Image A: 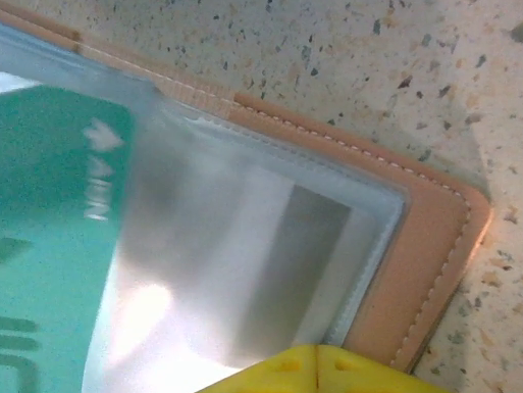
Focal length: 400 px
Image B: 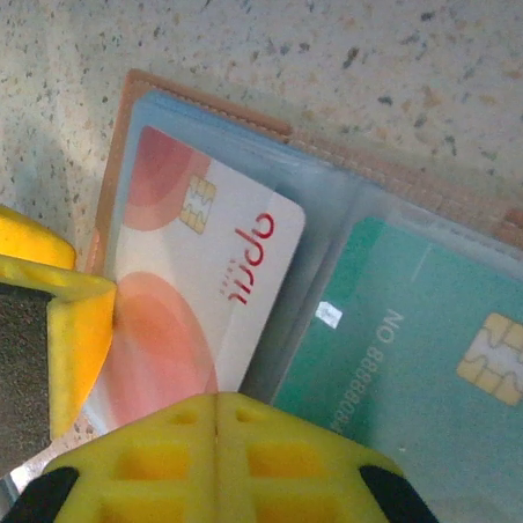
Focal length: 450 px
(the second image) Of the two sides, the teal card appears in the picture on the right.
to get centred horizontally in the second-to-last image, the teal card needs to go right.
